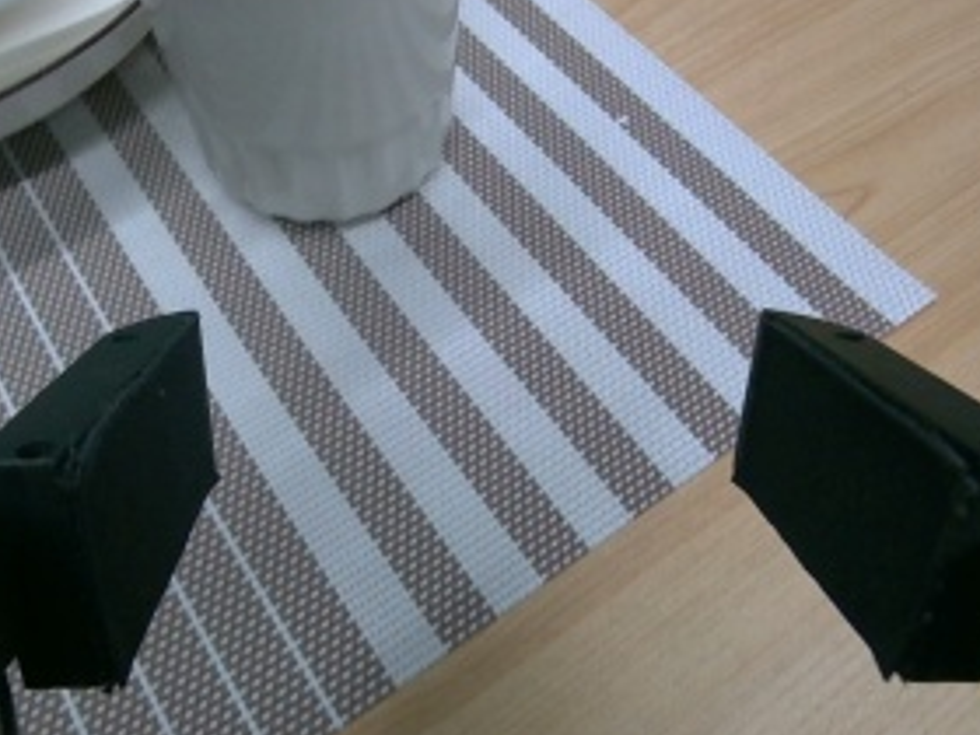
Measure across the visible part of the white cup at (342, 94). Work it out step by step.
Real size ~ 5.6 cm
Opposite edges: (183, 94), (449, 94)
Size in pixels = 449 - 183 = 266 px
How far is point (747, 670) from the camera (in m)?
0.140
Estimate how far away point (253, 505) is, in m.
0.153
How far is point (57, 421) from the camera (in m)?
0.076
